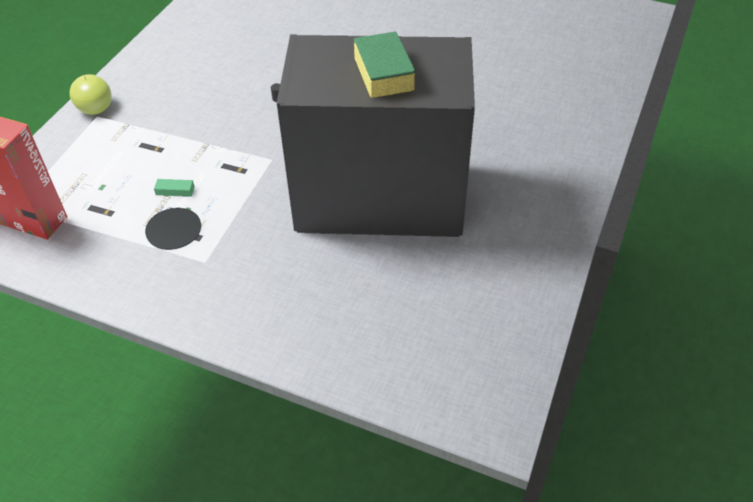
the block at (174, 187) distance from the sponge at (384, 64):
1.6 ft
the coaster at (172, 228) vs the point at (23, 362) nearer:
the coaster at (172, 228)
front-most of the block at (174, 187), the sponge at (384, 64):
the sponge
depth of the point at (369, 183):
4.3 ft
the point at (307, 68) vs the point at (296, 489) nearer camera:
the point at (307, 68)
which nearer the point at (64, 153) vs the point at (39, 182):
the point at (39, 182)
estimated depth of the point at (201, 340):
4.2 ft
